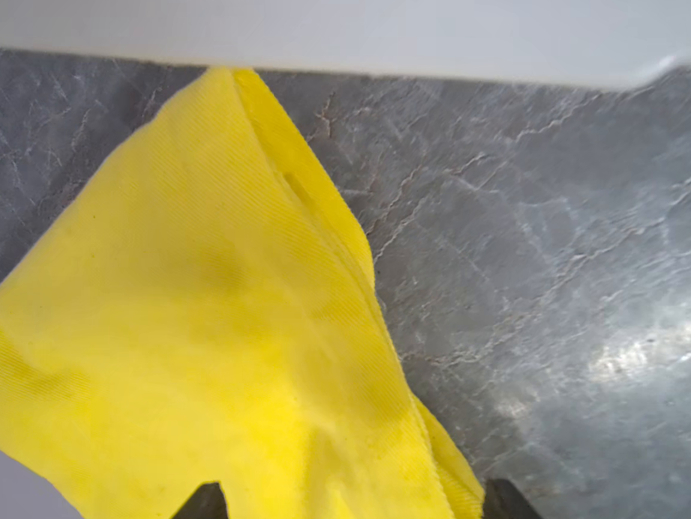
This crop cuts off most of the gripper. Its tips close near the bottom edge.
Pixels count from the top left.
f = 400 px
Input: How far must the arm move sideways so the gripper is aligned with the big bright-yellow soft cloth trousers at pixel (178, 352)?
Output: 0.068 m left.
Input: If I'm looking through this camera, how far away is the big bright-yellow soft cloth trousers?
Output: 0.167 m.
